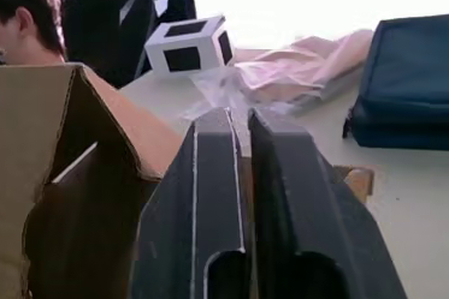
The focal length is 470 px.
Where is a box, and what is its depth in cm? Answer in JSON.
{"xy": [183, 47], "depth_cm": 73.8}
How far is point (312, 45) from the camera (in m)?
0.632
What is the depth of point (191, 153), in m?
0.077
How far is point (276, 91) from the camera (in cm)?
55.5
